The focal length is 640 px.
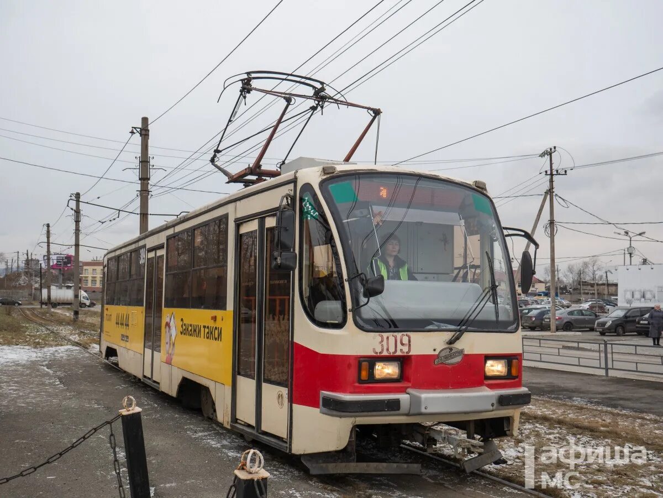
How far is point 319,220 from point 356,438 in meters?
3.25

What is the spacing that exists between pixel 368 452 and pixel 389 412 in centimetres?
232

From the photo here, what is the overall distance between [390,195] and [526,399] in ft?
7.57

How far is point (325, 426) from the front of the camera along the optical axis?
5.56 meters

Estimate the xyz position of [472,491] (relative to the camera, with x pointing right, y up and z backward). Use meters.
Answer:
(1.28, -2.20, -5.85)

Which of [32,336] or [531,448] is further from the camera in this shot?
[32,336]

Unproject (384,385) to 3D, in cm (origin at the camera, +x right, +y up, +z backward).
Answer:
(45, -116, -548)

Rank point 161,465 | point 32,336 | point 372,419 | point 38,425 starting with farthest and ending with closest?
1. point 32,336
2. point 38,425
3. point 161,465
4. point 372,419

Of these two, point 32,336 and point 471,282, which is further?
point 32,336

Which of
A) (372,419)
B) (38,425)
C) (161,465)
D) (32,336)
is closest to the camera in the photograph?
(372,419)

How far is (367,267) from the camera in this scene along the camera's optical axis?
5703 millimetres

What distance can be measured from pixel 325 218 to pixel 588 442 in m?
4.51

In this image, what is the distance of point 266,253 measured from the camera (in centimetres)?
683

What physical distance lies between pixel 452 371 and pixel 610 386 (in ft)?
29.1

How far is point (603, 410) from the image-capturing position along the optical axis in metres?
10.2

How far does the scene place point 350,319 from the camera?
216 inches

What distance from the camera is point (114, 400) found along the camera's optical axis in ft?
36.0

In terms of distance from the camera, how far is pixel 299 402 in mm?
5879

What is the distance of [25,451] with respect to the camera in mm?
7328

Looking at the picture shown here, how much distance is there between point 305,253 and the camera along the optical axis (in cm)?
603

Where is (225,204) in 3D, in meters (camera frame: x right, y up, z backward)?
(-1.31, 0.55, -7.96)

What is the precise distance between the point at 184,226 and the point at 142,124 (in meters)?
14.6

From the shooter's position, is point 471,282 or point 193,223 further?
point 193,223
